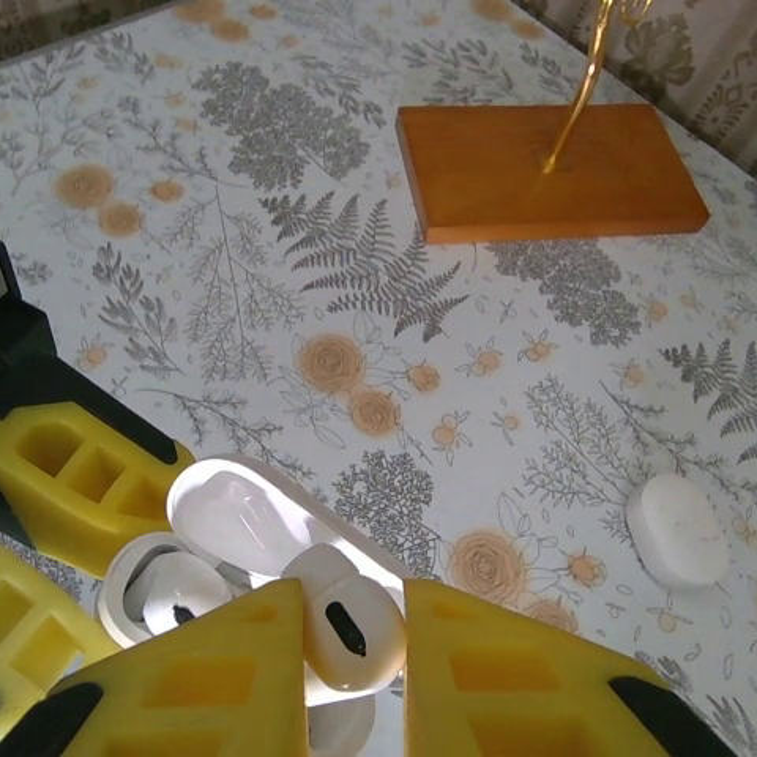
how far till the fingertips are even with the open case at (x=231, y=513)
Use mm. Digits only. 28
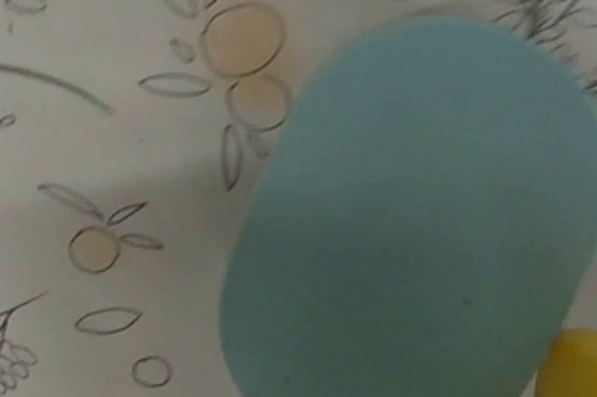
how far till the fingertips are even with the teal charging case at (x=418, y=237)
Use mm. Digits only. 15
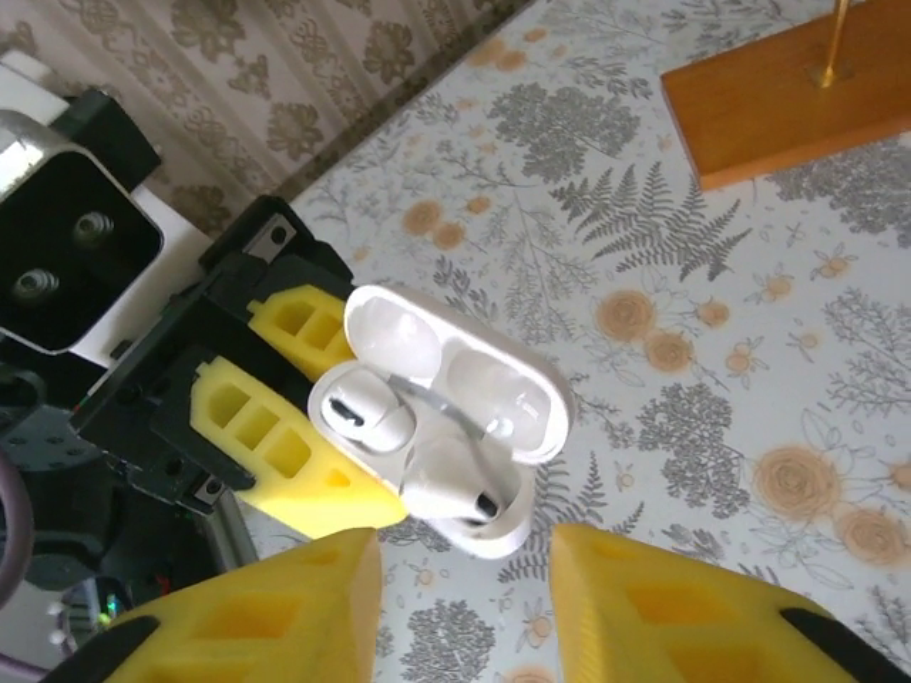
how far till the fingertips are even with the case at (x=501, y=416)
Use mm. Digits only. 29
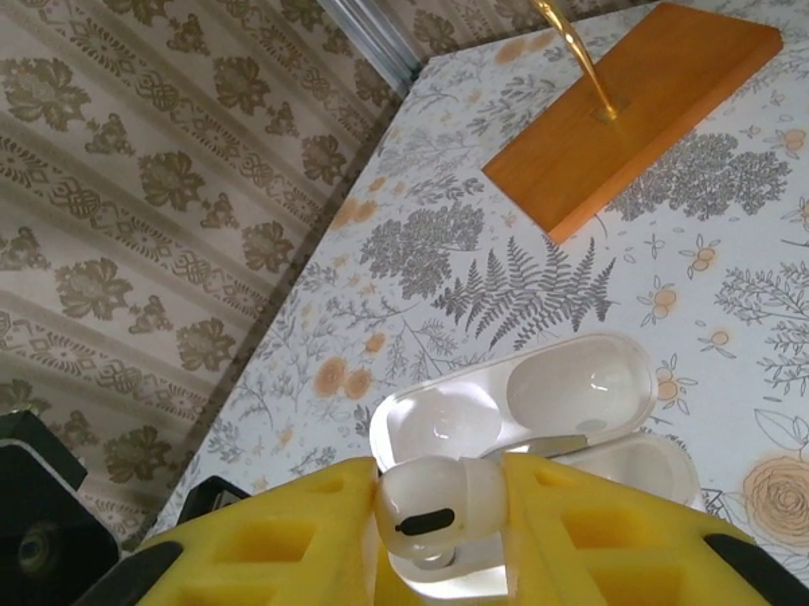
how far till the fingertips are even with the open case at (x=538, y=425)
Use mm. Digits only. 14
